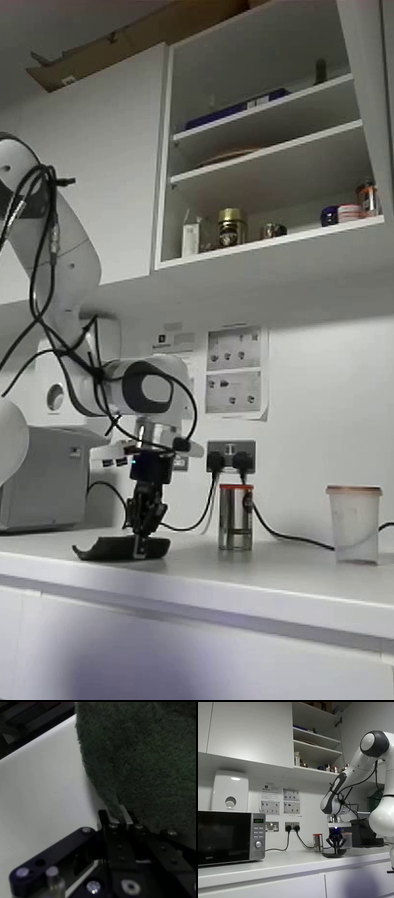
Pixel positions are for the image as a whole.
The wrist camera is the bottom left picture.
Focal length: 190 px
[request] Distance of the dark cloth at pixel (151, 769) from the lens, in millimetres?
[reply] 163 mm
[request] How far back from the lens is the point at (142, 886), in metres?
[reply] 0.073 m
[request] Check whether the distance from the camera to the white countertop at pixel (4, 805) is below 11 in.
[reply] yep
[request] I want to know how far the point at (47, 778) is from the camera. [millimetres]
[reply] 159 mm
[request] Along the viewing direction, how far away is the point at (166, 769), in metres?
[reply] 0.164 m
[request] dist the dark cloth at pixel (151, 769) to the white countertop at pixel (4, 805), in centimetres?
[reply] 13.2 cm
